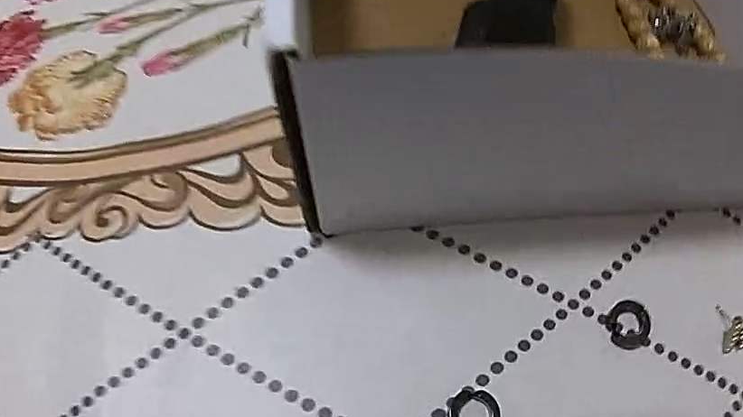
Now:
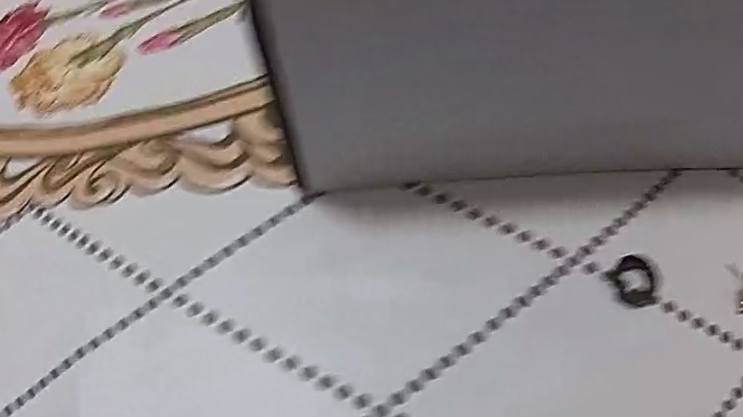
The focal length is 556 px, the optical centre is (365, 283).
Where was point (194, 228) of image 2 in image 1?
[207, 268]
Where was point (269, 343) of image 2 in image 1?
[286, 385]
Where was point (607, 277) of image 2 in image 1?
[603, 320]
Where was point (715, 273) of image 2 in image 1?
[704, 316]
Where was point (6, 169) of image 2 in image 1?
[10, 195]
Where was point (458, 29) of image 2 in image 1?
[481, 101]
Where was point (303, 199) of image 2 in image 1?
[313, 241]
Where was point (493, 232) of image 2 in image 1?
[497, 276]
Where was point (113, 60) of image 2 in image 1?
[115, 82]
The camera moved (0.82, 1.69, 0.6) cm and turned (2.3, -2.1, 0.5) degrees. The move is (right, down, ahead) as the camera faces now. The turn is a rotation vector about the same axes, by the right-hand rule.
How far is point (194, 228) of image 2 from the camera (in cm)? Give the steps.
Match in image 1: (207, 268)
Lens distortion: small
Corrected for the turn = (207, 268) rotated by (-2.3, 2.1, -0.5) degrees = (229, 292)
Parallax in y = 292 - 228 = 64 px
Pixels from centre = 292 - 283 = 9 px
Depth = (focal length * move down - pixels from centre * move ahead) / parallax = (556 * 1.69 - 9 * 0.6) / 64 = (939.64 - 5.4) / 64 = 934.24 / 64 = 14.6 cm
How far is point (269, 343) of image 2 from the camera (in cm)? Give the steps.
Match in image 1: (286, 385)
Lens distortion: small
Corrected for the turn = (286, 385) rotated by (-2.3, 2.1, -0.5) degrees = (307, 408)
Parallax in y = 408 - 343 = 65 px
Pixels from centre = 408 - 283 = 125 px
Depth = (focal length * move down - pixels from centre * move ahead) / parallax = (556 * 1.69 - 125 * 0.6) / 65 = (939.64 - 75) / 65 = 864.64 / 65 = 13.3 cm
